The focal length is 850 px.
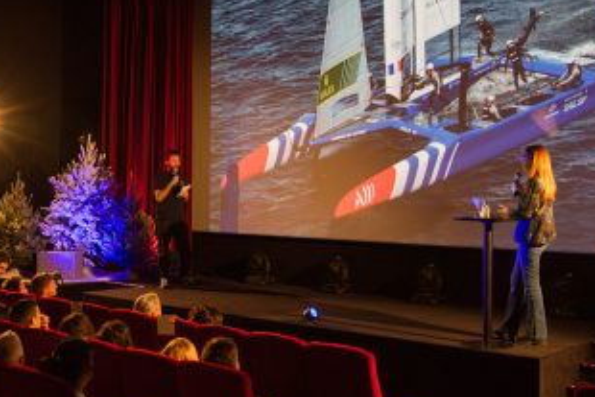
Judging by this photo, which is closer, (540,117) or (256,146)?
(540,117)

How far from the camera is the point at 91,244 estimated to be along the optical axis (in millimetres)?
10539

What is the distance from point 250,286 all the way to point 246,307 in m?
1.81

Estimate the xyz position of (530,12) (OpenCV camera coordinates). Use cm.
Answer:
(206, -165, 753)

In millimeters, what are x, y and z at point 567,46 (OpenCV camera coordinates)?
(2307, -1299, 7302)

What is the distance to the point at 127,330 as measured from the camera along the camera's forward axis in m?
4.52

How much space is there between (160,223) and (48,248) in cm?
167

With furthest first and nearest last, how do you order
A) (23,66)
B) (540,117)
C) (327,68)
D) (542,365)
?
1. (23,66)
2. (327,68)
3. (540,117)
4. (542,365)

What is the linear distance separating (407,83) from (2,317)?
477cm

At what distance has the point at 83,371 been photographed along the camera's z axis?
306cm

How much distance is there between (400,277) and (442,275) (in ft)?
1.66

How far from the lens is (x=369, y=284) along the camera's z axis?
8837mm

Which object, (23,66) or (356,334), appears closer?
(356,334)

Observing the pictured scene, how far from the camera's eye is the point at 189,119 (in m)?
10.6

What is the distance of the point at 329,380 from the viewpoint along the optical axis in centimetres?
395

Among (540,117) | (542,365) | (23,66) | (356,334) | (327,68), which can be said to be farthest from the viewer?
(23,66)

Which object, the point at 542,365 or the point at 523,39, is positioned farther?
the point at 523,39

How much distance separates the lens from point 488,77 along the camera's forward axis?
25.5 feet

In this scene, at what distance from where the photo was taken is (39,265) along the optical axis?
32.6 ft

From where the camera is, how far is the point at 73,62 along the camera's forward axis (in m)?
12.1

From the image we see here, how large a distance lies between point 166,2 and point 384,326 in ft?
20.0

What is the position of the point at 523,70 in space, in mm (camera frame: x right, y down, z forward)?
(1998, -1141, 7563)

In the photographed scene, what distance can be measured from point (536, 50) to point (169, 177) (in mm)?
4400
